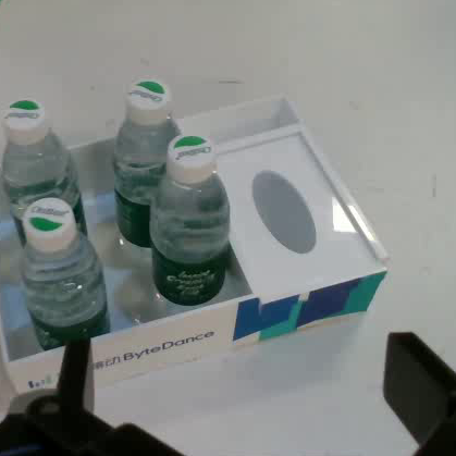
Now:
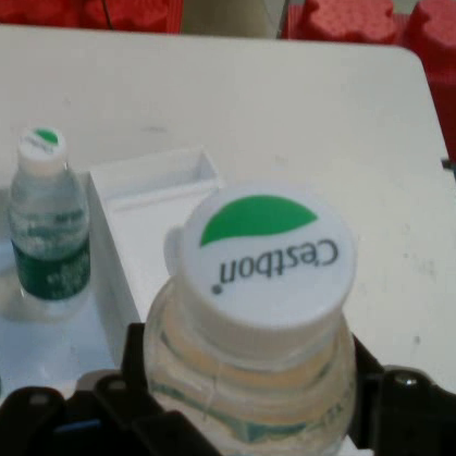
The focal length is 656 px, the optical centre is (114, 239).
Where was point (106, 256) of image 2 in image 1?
hidden
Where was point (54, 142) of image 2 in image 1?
[161, 92]
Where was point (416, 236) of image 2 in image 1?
out of view
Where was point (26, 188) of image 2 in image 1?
[132, 138]
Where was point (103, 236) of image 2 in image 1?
hidden
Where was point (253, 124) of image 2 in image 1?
[330, 72]
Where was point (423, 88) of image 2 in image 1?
out of view
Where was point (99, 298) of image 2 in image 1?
hidden
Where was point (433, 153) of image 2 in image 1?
out of view
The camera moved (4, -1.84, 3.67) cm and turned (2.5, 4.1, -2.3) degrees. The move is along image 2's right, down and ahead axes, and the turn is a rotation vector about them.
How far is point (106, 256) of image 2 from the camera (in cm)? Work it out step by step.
Same point in image 1: hidden, so can't triangulate
Depth by eye ≈ 56.0 cm
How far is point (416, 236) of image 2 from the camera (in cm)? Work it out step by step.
Same point in image 1: out of view, so can't triangulate
Depth by eye ≈ 61.4 cm
